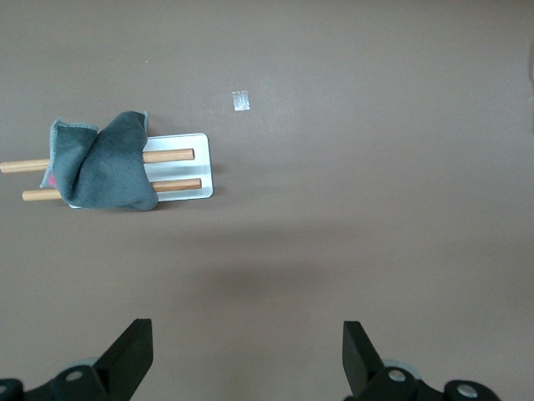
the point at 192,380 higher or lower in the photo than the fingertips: lower
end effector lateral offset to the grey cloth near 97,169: 19.8 cm left
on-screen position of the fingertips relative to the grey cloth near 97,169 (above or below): below
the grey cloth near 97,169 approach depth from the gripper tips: 23.1 cm
